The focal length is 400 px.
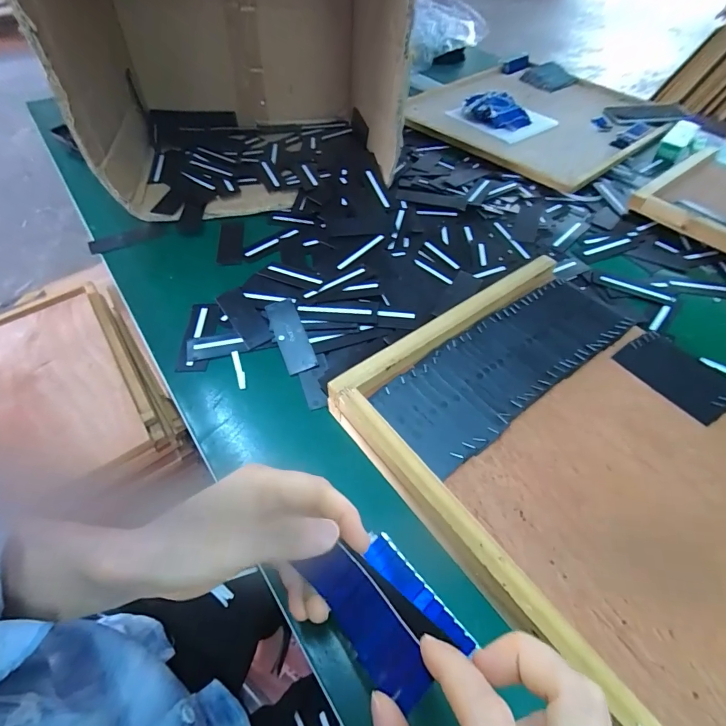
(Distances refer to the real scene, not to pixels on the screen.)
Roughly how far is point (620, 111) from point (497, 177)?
0.46 metres

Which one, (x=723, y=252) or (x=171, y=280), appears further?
(x=723, y=252)

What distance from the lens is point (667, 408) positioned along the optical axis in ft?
1.15

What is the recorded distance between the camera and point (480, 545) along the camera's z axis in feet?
0.85

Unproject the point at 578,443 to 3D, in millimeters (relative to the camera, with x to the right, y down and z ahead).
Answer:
(176, 66, 326)

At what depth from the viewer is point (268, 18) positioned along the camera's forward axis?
24.67 inches

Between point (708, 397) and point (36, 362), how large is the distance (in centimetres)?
111.7

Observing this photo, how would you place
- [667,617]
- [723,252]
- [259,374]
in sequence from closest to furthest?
[667,617], [259,374], [723,252]

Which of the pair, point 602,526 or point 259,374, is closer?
point 602,526

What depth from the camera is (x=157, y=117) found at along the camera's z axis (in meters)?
0.68

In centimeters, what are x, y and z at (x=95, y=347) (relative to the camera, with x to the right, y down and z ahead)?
(-57.1, -3.2, 85.1)

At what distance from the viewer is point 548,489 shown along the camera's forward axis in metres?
0.30

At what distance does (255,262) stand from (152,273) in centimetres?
12.3

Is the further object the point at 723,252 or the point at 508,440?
the point at 723,252

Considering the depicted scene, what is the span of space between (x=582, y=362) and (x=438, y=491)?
0.20 m

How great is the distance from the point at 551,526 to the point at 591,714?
161 millimetres

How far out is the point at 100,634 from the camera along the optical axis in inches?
13.04

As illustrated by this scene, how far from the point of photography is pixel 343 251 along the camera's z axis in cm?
50.2

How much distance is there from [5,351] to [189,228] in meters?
0.66

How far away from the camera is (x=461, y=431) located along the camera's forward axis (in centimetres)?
32.5

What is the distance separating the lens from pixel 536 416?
342 millimetres

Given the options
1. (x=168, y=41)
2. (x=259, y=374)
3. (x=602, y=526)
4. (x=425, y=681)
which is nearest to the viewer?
(x=425, y=681)

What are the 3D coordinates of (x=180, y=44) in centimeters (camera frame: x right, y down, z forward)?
(-30.1, -52.5, 65.9)
